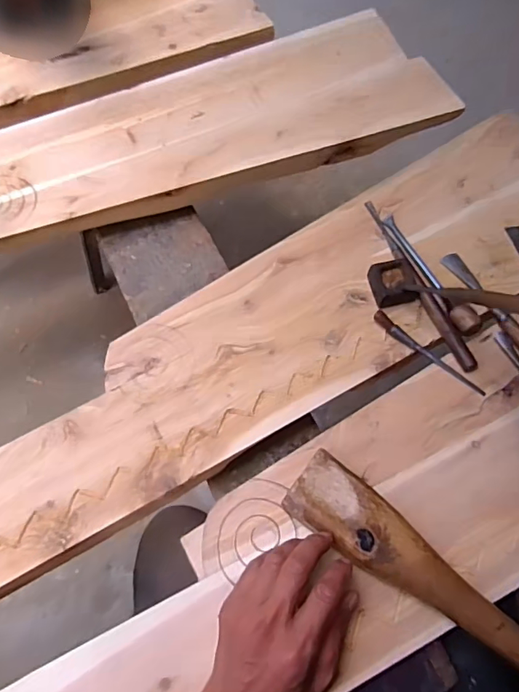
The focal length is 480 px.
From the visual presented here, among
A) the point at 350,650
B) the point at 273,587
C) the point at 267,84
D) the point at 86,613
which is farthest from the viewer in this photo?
the point at 86,613

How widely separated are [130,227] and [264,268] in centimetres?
23.8

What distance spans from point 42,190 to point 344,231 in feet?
1.354

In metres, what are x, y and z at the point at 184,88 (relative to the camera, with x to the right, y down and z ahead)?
(-0.114, -0.394, 0.739)

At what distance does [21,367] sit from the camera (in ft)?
3.923

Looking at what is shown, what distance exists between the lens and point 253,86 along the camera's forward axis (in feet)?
2.429

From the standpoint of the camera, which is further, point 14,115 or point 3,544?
point 14,115

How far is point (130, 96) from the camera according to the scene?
0.736 meters

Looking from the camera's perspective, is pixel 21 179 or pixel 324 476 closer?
pixel 324 476

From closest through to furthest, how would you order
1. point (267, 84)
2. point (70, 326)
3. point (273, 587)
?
point (273, 587), point (267, 84), point (70, 326)

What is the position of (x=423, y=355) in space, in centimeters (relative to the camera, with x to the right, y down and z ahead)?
(18.6, 1.1, 54.7)

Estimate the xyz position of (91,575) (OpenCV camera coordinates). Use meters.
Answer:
(-0.355, 0.486, 1.023)

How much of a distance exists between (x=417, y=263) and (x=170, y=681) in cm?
51.0

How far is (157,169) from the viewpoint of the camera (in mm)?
676

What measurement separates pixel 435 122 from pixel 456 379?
0.400 meters

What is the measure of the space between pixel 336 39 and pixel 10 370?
1012mm

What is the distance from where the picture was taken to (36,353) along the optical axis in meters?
1.205

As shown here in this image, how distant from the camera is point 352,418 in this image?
0.525 metres

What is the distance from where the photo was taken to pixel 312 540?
0.405 metres

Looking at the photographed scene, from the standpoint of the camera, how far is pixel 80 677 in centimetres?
41.9

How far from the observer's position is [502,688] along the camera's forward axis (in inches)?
19.55

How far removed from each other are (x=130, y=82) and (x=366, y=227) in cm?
43.9
